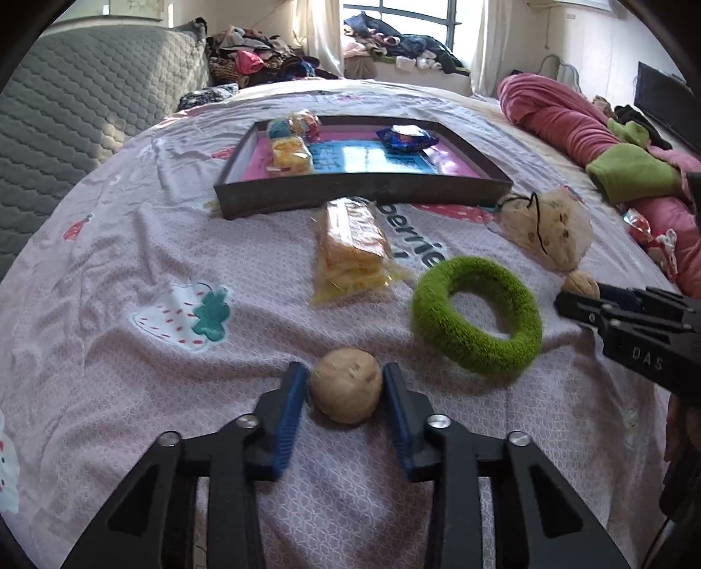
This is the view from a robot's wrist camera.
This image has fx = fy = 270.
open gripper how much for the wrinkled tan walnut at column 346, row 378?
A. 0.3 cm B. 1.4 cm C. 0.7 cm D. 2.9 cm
D

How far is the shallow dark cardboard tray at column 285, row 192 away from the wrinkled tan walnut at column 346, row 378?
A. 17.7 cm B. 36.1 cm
A

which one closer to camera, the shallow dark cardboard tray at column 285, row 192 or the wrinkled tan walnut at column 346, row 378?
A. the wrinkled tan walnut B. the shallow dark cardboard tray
A

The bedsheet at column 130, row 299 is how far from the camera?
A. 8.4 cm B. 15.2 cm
B

